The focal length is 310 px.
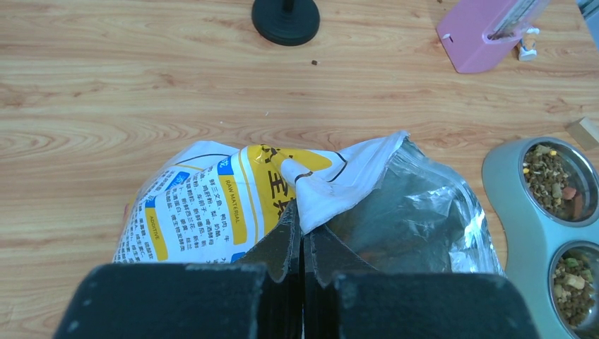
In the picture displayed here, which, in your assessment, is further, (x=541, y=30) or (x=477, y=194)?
(x=541, y=30)

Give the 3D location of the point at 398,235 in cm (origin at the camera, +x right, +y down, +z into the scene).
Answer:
(6.0, 4.0, 19.6)

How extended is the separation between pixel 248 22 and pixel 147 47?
15.7 centimetres

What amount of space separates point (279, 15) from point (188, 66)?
16.2cm

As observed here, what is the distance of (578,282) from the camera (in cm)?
38.7

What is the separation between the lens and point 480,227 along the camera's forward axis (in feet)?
0.670

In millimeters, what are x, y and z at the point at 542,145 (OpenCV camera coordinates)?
(351, -40, 446)

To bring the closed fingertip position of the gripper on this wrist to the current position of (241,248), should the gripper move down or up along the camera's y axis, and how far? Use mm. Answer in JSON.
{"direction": "down", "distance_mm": 23}

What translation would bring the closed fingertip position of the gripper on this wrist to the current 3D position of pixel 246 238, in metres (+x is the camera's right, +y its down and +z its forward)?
(-0.030, 0.018, 0.014)

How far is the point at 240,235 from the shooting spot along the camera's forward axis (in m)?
0.164

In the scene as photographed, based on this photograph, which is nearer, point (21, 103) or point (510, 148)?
point (21, 103)

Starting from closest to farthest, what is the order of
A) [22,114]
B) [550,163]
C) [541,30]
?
[22,114] < [550,163] < [541,30]

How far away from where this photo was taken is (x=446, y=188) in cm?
20.3

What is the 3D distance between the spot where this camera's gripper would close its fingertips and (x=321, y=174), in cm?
2.3

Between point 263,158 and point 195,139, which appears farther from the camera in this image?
point 195,139

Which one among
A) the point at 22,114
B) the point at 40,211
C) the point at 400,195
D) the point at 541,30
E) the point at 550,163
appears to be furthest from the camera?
the point at 541,30

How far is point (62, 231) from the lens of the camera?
343 mm

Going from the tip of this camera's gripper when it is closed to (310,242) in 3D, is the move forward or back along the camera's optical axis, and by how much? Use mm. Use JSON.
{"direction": "back", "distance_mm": 50}

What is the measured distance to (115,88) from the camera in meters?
0.408

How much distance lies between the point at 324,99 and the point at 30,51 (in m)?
0.402

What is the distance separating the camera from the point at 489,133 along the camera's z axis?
0.497m

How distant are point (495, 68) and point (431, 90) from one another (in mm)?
150

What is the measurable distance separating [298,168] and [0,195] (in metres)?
0.391

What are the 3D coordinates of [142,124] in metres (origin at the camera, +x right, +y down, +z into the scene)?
(-0.214, -0.063, 0.399)

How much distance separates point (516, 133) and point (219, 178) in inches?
20.85

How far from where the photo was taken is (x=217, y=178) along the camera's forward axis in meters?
0.170

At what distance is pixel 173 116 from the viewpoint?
1.345 feet
